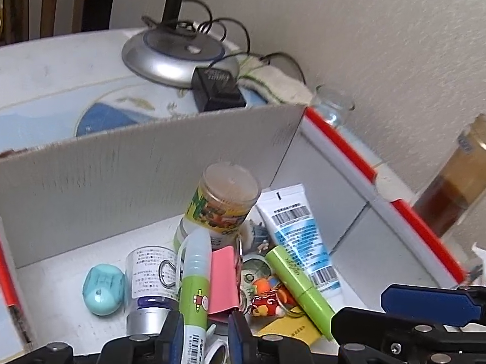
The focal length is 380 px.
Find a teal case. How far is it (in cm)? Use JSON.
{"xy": [105, 290], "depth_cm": 25.8}
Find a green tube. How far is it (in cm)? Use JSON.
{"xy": [298, 288], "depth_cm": 26.8}
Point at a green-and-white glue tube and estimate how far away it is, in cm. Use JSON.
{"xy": [196, 293], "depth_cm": 24.0}
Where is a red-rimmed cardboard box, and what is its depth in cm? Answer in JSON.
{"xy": [130, 177], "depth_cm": 27.2}
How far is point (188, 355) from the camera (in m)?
0.214
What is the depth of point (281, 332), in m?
0.258
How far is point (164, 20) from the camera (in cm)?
53.1
